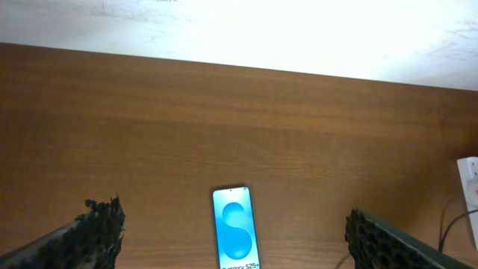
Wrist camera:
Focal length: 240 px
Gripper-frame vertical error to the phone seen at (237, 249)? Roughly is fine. Move 12 inches down.
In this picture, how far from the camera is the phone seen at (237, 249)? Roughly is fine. Looks like 18 inches.
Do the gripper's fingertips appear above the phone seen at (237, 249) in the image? Yes.
